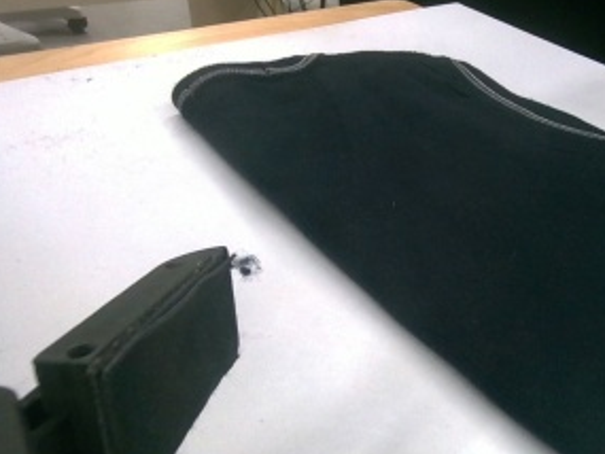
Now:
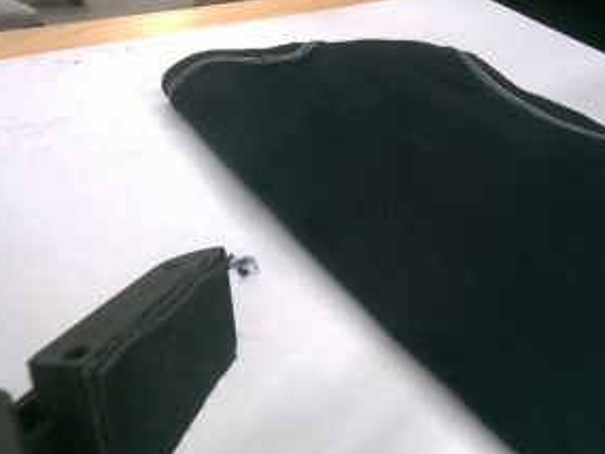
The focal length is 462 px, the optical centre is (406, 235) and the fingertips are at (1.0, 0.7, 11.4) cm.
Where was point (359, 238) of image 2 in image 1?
[364, 232]
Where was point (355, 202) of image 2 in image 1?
[359, 199]
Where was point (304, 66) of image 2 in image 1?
[306, 77]
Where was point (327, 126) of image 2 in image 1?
[330, 131]
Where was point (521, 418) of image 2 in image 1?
[524, 391]
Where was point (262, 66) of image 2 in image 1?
[266, 78]
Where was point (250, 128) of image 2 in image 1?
[257, 134]
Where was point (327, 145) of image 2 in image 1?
[331, 148]
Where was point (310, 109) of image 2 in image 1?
[314, 116]
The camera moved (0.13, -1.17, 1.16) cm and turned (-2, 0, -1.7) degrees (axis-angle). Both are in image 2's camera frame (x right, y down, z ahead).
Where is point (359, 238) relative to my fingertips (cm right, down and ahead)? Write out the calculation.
Same point in image 1: (364, 232)
Lens distortion: small
Without the rotation = (364, 232) rotated by (2, 0, 1.7) degrees = (364, 215)
Shift in y = 215 - 238 = -23 px
Pixels from centre = 215 - 235 = -20 px
Depth = (focal length · move down - pixels from centre · move ahead) / shift = (462 · (-1.17) - (-20) · 1.16) / (-23) = (-540.54 - (-23.2)) / (-23) = -517.34 / (-23) = 22.5 cm
Right of the camera = (x - centre x) · depth / focal length = (359 - 406) · 22.5 / 462 = -2.3 cm
Down from the camera = (y - centre y) · depth / focal length = (238 - 235) · 22.5 / 462 = 0.1 cm
From the fingertips = (right, down, depth) - fingertips = (-2.3, 0.1, 22.5) - (1.0, 0.7, 11.4) = (-3.3, -0.6, 11.1) cm
Between the fingers? no
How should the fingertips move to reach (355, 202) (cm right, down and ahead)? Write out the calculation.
Same point in image 1: (359, 199)
Lens distortion: small
Without the rotation = (359, 199) rotated by (2, 0, 1.7) degrees = (360, 181)
Shift in y = 181 - 202 = -21 px
Pixels from centre = 181 - 235 = -54 px
Depth = (focal length · move down - pixels from centre · move ahead) / shift = (462 · (-1.17) - (-54) · 1.16) / (-21) = (-540.54 - (-62.64)) / (-21) = -477.9 / (-21) = 22.8 cm
Right of the camera = (x - centre x) · depth / focal length = (355 - 406) · 22.8 / 462 = -2.5 cm
Down from the camera = (y - centre y) · depth / focal length = (202 - 235) · 22.8 / 462 = -1.6 cm
From the fingertips = (right, down, depth) - fingertips = (-2.5, -1.6, 22.8) - (1.0, 0.7, 11.4) = (-3.5, -2.3, 11.4) cm
Between the fingers? no
